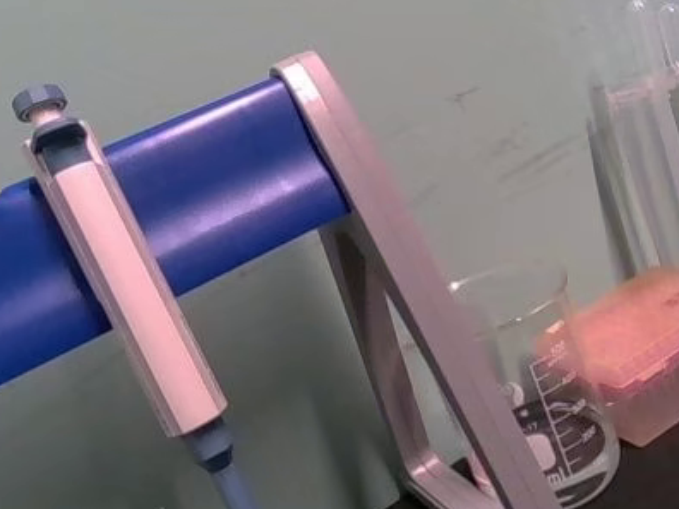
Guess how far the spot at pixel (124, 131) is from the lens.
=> 13.6 inches.
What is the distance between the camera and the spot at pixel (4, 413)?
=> 14.0 inches.
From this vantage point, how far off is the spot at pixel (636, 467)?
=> 13.6 inches.
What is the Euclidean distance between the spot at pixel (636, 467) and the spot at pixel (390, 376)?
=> 5.4 inches.
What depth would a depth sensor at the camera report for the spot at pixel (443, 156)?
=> 15.7 inches.
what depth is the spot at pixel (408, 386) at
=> 14.7 inches.
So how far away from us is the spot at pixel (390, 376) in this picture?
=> 14.5 inches.
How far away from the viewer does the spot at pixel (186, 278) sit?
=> 8.3 inches.
